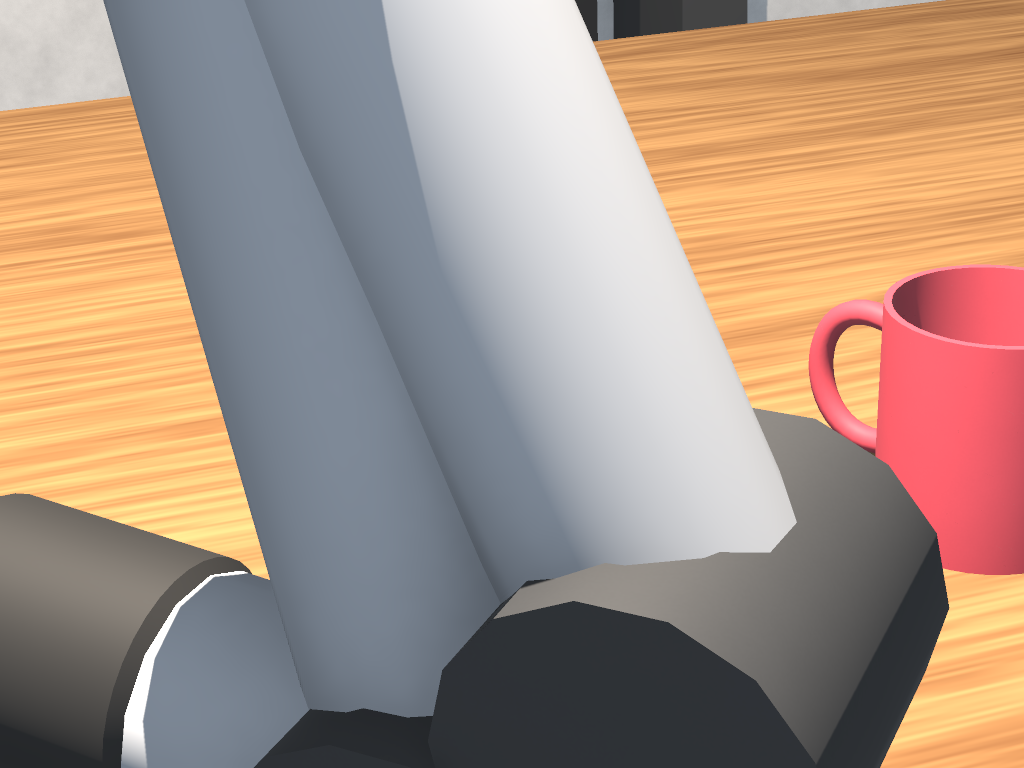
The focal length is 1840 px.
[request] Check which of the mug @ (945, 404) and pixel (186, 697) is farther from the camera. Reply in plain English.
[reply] Of the mug @ (945, 404) and pixel (186, 697), the one farther from the camera is the mug @ (945, 404).
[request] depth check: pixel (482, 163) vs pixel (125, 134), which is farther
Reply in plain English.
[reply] Seen from the camera, of pixel (482, 163) and pixel (125, 134) the further one is pixel (125, 134).
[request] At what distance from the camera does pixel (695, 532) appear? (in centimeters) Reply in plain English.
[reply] From the lens, pixel (695, 532) is about 32.0 cm away.
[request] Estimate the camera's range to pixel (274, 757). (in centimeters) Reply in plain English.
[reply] As far as I can tell, pixel (274, 757) is 35.1 cm from the camera.
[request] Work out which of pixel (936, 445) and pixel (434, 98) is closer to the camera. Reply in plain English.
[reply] Between pixel (936, 445) and pixel (434, 98), the one more in the foreground is pixel (434, 98).
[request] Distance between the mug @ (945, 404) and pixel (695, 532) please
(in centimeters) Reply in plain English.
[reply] The mug @ (945, 404) and pixel (695, 532) sit about 36.5 cm from each other.
